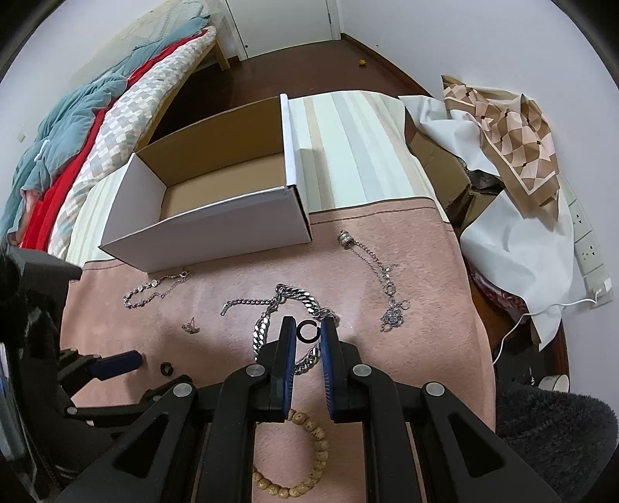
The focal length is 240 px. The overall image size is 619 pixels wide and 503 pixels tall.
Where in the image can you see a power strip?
(588, 247)

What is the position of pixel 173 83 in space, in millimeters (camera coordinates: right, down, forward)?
(-532, -711, 626)

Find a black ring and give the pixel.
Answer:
(308, 331)

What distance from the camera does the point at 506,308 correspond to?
17.49 inches

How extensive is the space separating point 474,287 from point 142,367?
2.442 feet

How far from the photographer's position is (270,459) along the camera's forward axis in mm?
133

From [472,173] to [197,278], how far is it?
64.8 cm

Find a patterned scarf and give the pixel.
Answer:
(510, 128)

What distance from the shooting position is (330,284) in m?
0.179

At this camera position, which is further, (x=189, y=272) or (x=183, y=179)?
(x=183, y=179)

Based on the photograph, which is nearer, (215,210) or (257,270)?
(215,210)

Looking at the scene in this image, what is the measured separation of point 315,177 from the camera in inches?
8.69

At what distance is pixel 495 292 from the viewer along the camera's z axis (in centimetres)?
44.7

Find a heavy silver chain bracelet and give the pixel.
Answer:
(267, 325)

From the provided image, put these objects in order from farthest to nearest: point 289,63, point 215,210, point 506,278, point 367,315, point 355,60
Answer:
point 289,63
point 355,60
point 506,278
point 367,315
point 215,210

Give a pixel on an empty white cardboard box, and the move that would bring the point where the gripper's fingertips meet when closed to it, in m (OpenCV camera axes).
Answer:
(217,228), offset (-0.065, -0.061, 0.030)

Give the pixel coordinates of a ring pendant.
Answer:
(392,317)

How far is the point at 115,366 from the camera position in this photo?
0.139 metres

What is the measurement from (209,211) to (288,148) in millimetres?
64

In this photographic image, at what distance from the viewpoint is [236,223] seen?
6.17 inches

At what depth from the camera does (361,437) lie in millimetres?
131

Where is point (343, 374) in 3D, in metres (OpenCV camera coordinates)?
(0.012, 0.038, 0.075)

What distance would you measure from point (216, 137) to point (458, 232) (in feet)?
2.248
